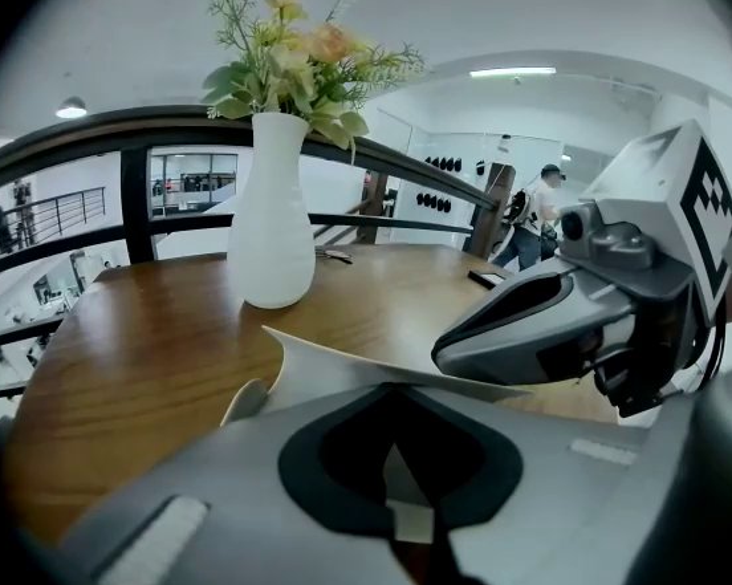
How far does the camera sit from pixel (419, 130)? Use a full sentence.
Answer:
From the lens, pixel (419, 130) is about 3.10m away.
Which sits in front relative to the camera, pixel (456, 203) or pixel (257, 154)? Use a full sentence.
Answer:
In the comparison between pixel (456, 203) and pixel (257, 154), the closer to the camera is pixel (257, 154).
Where along the depth axis is pixel (446, 293), counting from the camera? Use a full sentence.
Answer:
Pixel (446, 293) is at a depth of 0.33m.
I want the one farther from the camera, pixel (432, 121) or pixel (264, 247). Use a full sentence.
Answer:
Between pixel (432, 121) and pixel (264, 247), the greater distance from the camera belongs to pixel (432, 121).
Between pixel (264, 247) and pixel (456, 203), how far is it? Use a full sentence.
Answer:
Pixel (456, 203) and pixel (264, 247) are 3.77m apart.
